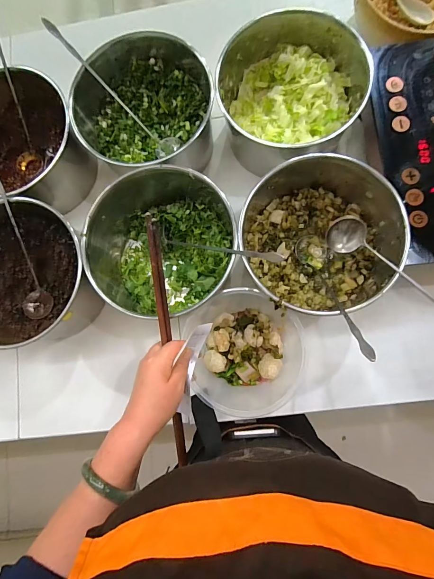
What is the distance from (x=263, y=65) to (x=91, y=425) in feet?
2.198

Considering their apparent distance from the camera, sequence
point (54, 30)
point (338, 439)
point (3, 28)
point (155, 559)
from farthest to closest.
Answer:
point (3, 28) > point (338, 439) > point (54, 30) > point (155, 559)

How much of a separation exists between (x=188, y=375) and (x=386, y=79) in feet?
1.681

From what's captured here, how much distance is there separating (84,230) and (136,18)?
0.473 metres

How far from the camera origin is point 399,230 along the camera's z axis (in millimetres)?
431

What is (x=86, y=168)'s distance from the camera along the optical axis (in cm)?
58.4

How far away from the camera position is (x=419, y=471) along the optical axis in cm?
114.6

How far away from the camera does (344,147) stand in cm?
57.5

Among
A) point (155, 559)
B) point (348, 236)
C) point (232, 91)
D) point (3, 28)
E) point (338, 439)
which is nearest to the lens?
point (155, 559)

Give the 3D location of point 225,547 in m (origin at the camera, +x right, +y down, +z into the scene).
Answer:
(0.005, 0.161, 0.201)

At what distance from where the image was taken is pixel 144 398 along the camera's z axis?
1.228 ft

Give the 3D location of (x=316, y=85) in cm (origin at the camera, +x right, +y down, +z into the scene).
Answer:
(15.2, -31.2, 49.4)

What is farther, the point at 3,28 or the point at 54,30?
the point at 3,28

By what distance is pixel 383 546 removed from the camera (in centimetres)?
19.5

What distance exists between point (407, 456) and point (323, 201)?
44.23 inches

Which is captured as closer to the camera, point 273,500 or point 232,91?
point 273,500

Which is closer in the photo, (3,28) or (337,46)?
(337,46)

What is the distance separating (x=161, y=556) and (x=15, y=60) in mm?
882

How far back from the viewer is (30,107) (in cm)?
57.2

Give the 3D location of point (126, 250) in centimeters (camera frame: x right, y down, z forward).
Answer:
(-16.1, -6.9, 57.3)

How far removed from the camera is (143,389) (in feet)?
1.237

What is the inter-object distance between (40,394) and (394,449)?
1219mm

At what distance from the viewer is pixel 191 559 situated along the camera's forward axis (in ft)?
0.662
